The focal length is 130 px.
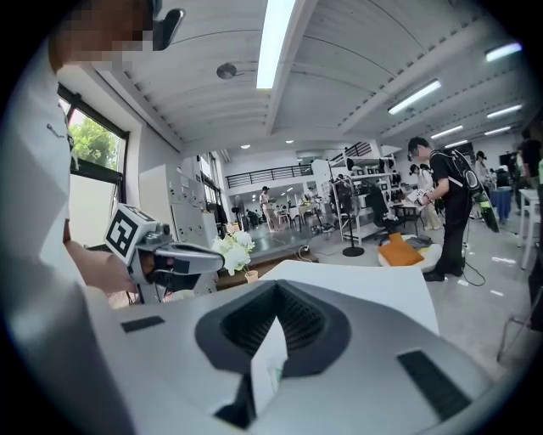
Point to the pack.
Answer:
(266, 374)

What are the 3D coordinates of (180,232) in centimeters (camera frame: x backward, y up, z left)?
(-125.4, -17.4, 107.1)

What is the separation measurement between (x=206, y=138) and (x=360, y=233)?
12.620 ft

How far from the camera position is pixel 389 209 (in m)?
2.296

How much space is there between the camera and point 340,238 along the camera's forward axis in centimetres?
310.9

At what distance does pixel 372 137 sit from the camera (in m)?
3.110

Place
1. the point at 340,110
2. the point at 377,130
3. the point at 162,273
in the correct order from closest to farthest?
the point at 162,273, the point at 340,110, the point at 377,130

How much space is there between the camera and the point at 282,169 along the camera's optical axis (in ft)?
15.597

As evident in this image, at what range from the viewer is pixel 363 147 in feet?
19.071

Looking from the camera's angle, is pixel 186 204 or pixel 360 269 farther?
pixel 186 204

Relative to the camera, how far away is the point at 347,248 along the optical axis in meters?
2.421

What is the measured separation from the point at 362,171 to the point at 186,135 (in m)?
3.991

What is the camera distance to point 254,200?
479.3cm

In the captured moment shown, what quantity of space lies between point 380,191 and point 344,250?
1607 mm

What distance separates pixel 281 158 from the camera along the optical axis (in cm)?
473.0

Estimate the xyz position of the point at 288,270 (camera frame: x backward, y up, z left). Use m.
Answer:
(-0.692, -0.303, -0.074)

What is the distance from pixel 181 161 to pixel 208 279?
2.505m

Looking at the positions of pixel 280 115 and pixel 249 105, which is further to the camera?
pixel 280 115
